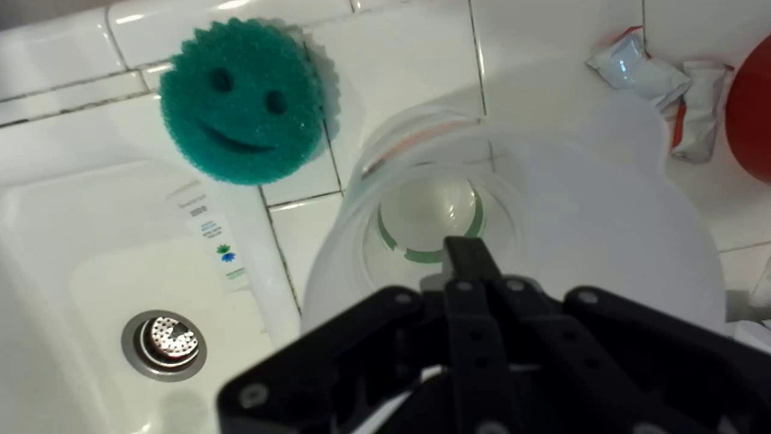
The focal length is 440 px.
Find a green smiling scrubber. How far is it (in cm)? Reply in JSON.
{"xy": [239, 86], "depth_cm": 26.1}
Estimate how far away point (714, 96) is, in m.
0.300
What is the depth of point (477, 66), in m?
0.297
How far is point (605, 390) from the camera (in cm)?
7.9
